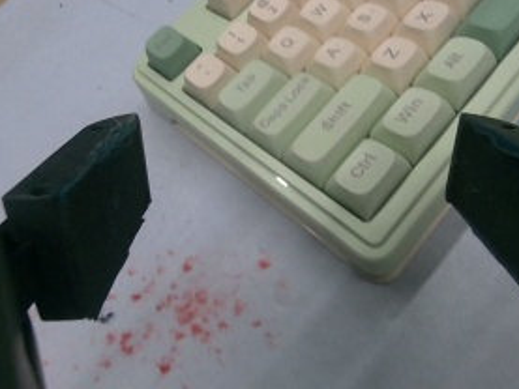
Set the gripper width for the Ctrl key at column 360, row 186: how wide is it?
2.1 centimetres
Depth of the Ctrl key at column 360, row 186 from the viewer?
12.1 centimetres
